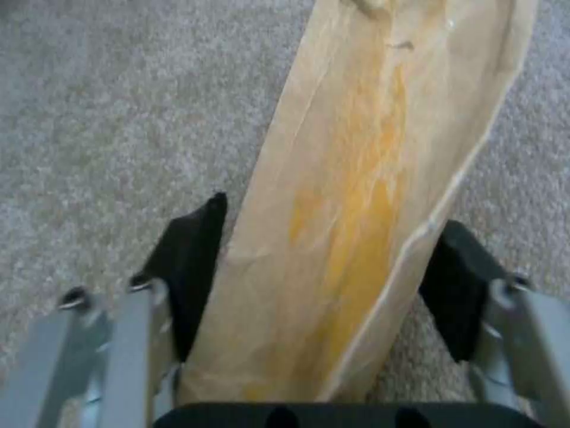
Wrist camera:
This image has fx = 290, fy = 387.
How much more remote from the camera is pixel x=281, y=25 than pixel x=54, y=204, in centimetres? Roughly 7.0 centimetres.
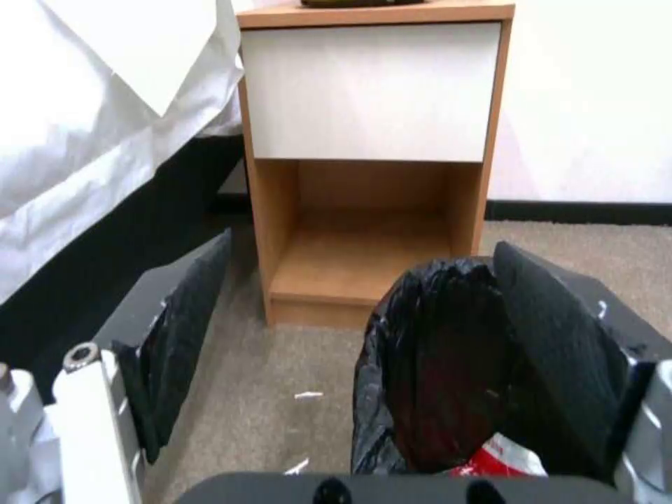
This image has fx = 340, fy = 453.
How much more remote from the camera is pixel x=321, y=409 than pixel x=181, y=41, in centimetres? Roughly 27.1 centimetres.
